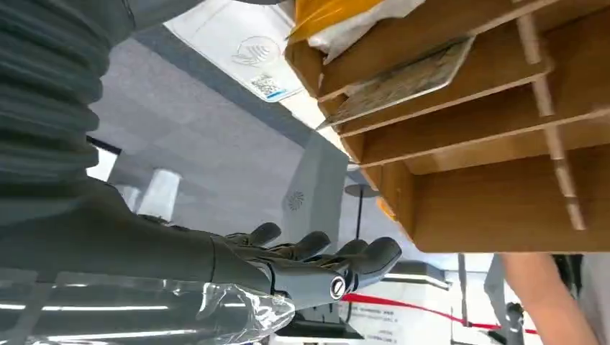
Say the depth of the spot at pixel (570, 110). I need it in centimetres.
roughly 13.1 cm
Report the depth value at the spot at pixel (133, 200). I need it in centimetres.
roughly 336.8 cm
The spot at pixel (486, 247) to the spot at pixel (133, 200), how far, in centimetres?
roughly 374.9 cm
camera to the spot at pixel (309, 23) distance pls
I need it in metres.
roughly 0.156 m
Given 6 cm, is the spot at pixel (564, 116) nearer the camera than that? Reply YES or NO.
NO
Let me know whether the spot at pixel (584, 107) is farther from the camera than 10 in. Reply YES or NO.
NO
